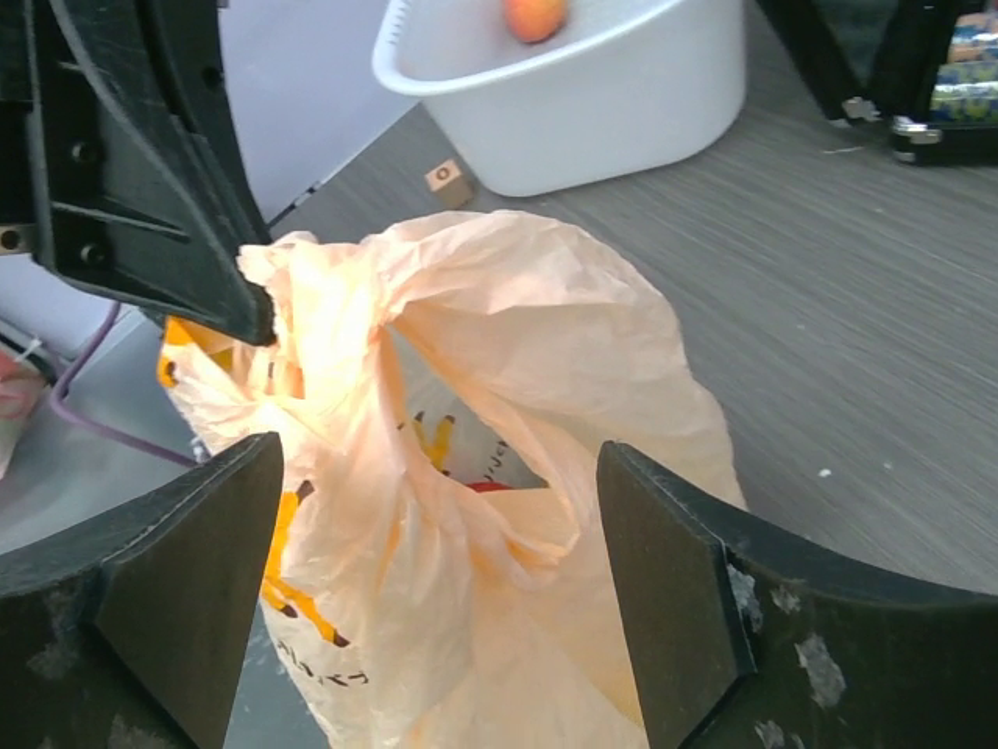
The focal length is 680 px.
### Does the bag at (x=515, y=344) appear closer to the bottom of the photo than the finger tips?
no

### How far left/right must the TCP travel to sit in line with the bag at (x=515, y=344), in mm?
22 to the right

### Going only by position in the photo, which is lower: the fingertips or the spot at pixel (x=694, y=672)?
the spot at pixel (x=694, y=672)

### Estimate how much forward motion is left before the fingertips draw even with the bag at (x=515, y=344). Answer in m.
0.04

